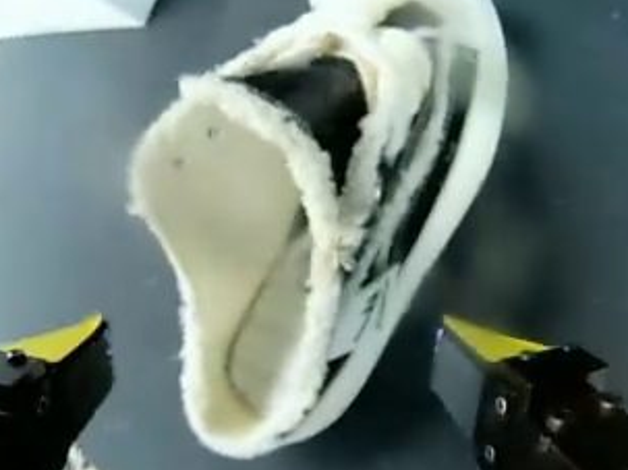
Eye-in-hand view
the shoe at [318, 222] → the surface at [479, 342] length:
5.1 cm.
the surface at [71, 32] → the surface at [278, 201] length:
35.6 cm.
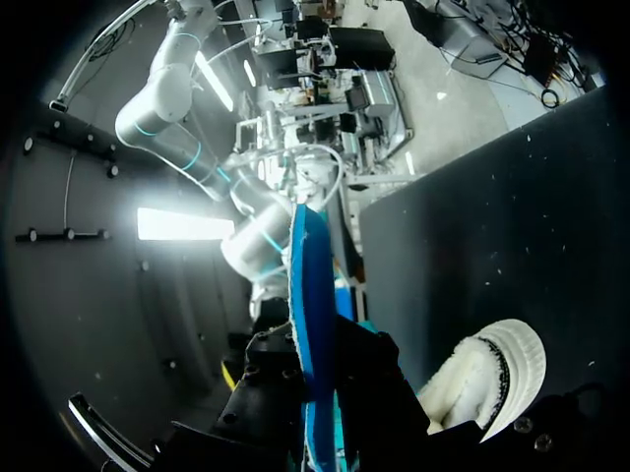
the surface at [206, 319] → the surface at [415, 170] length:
402.0 cm.
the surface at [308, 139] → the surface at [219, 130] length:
222.2 cm.
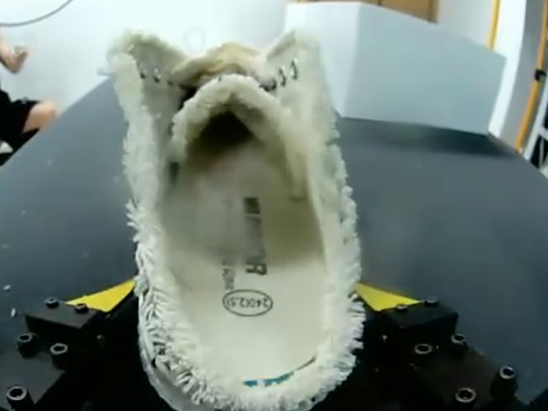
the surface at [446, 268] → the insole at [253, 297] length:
12.2 cm.
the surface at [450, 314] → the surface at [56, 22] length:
183.9 cm.
